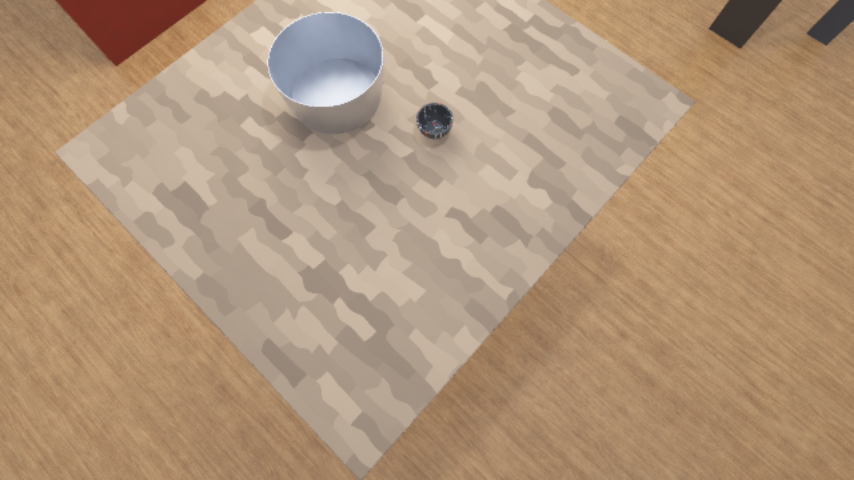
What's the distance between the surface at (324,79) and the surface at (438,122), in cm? about 28.9 centimeters
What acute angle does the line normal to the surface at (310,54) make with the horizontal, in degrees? about 10 deg
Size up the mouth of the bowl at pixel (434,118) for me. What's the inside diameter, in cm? about 7.2 centimeters
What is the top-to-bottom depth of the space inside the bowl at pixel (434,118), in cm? about 4.0 centimeters
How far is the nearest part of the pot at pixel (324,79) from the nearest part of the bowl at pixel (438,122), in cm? about 9.2 centimeters
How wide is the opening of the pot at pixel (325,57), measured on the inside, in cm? about 23.6 centimeters
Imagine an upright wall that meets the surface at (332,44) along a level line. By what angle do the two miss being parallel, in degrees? about 9 deg
